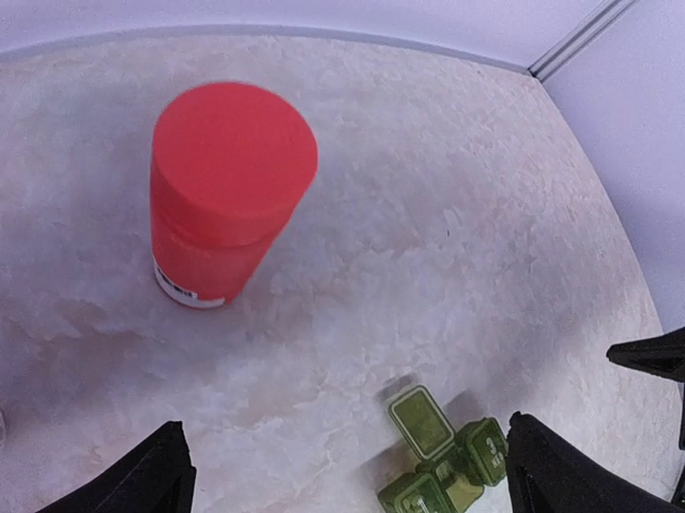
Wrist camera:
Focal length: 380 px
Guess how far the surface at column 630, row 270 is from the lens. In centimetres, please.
44.4 cm
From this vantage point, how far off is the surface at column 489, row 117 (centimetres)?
39.2 cm
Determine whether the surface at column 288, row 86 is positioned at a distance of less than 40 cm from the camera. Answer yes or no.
yes
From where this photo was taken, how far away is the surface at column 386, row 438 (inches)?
7.9 in
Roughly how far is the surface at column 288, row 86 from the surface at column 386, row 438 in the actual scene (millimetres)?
257 mm
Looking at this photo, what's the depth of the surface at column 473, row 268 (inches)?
11.1 in
